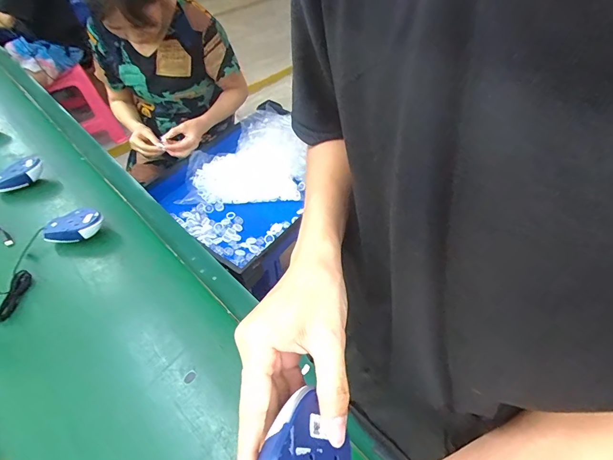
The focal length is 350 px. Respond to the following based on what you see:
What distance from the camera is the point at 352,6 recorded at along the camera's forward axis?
219mm

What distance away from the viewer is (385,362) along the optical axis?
304mm

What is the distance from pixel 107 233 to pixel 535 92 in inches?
30.77

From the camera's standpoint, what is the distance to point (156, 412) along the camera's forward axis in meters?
0.53

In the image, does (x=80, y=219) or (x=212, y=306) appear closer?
(x=212, y=306)

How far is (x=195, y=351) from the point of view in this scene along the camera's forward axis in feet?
1.88

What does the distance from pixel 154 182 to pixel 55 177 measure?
230 mm

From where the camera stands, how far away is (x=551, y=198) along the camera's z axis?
170 mm

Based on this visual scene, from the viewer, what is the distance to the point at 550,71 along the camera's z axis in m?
0.15

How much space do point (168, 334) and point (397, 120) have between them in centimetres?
53.8

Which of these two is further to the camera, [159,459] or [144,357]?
[144,357]

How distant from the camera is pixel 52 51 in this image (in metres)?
1.65

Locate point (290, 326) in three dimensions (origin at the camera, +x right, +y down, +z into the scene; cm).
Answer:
(-1.1, 6.4, 23.4)

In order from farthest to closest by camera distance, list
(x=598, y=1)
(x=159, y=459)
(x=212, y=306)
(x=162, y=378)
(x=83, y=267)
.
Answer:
(x=83, y=267) > (x=212, y=306) > (x=162, y=378) > (x=159, y=459) > (x=598, y=1)

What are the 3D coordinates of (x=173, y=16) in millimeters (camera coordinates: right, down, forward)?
(-374, -599, 989)

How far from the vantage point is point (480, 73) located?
0.16m

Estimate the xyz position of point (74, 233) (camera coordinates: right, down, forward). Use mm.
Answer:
(-454, 7, 689)

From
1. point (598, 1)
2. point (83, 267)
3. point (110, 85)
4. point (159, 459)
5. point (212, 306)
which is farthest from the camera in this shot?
point (110, 85)

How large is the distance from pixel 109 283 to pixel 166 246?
124 mm

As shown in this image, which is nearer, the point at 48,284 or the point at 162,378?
the point at 162,378

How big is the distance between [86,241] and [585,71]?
2.654 feet

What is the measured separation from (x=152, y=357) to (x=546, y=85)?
616 mm

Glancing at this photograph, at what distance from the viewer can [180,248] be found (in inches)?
28.52
